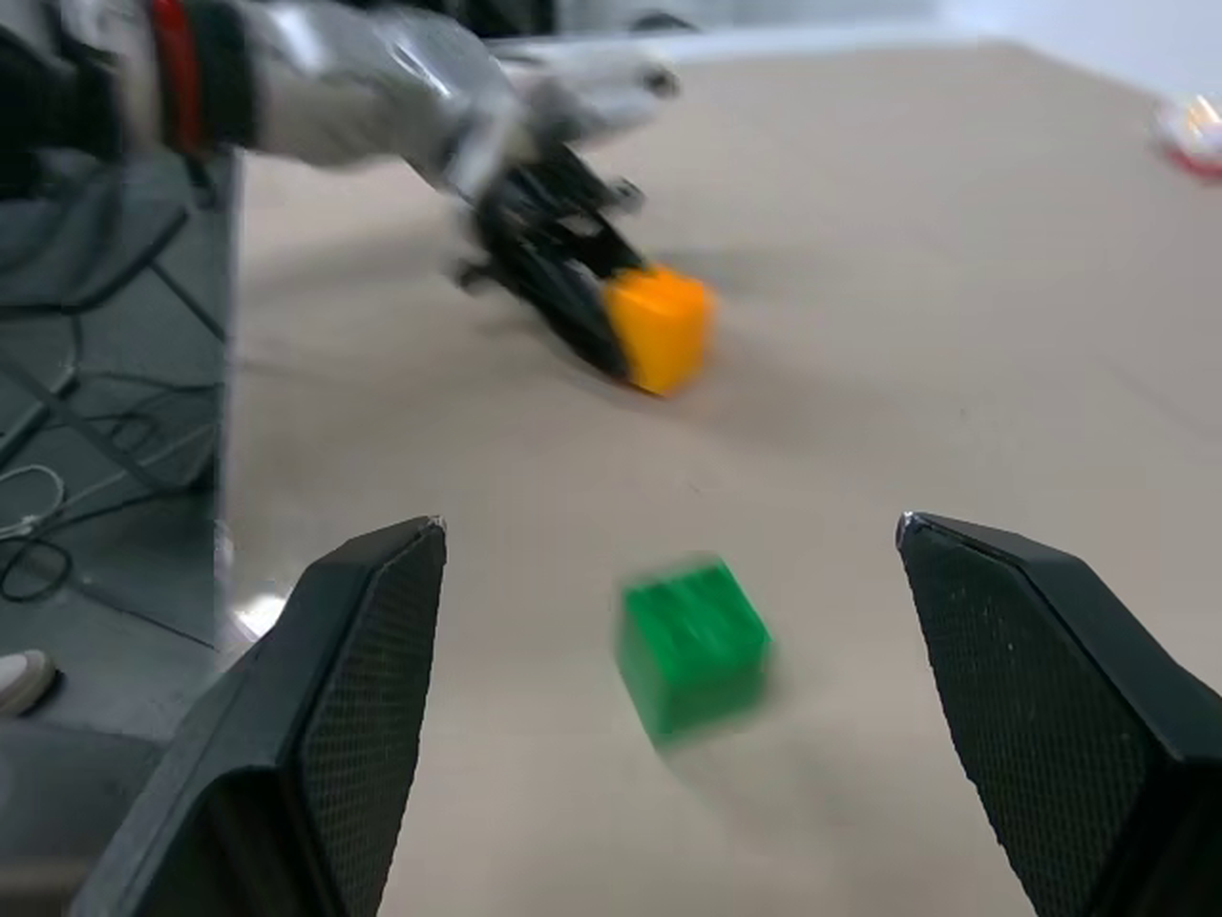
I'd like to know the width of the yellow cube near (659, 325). Around 0.040 m
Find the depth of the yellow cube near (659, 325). Around 0.305 m
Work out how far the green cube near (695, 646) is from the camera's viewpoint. Around 0.188 m
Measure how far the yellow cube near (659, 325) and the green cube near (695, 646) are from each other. Around 0.154 m
